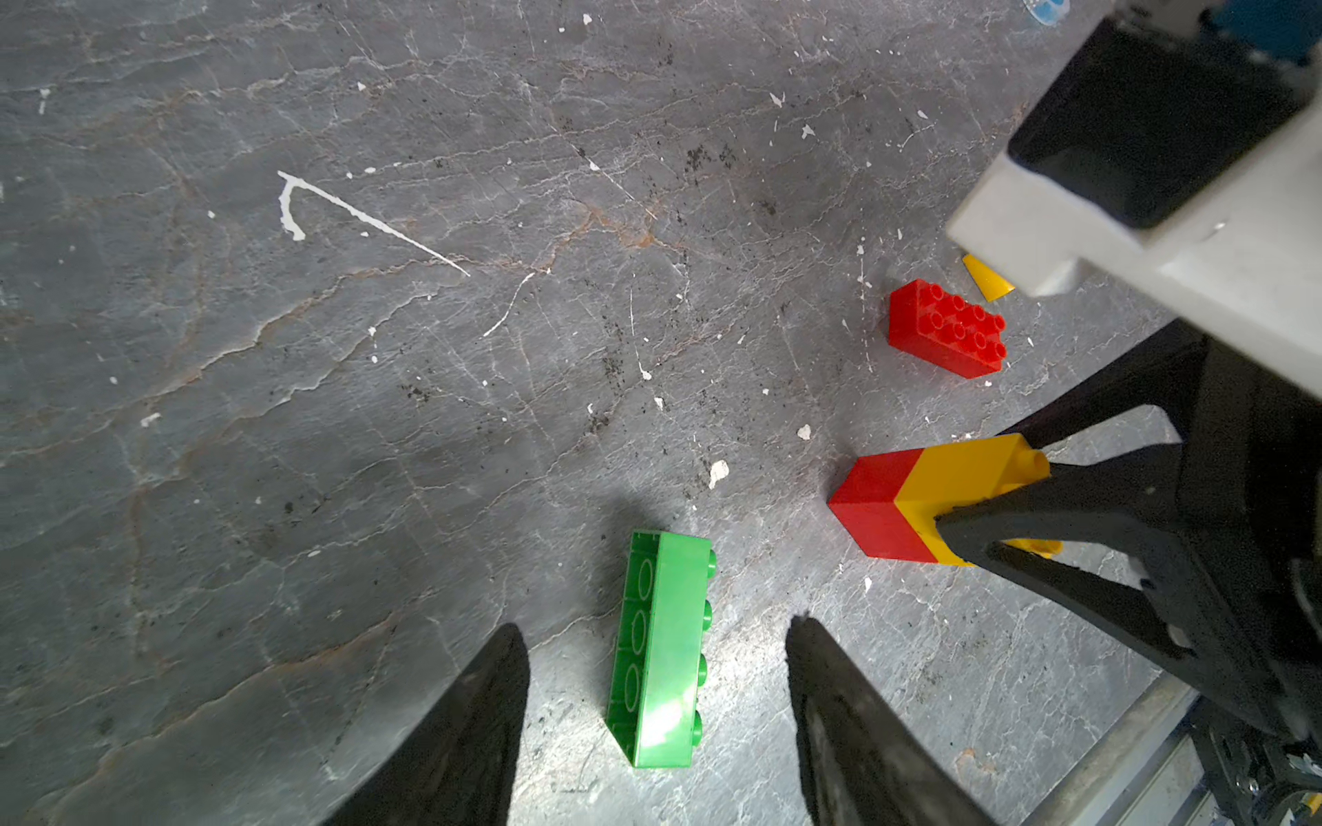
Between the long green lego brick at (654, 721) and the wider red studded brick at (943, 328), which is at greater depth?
wider red studded brick
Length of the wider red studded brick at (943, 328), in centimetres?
7.2
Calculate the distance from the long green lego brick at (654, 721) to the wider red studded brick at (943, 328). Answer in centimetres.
22.7
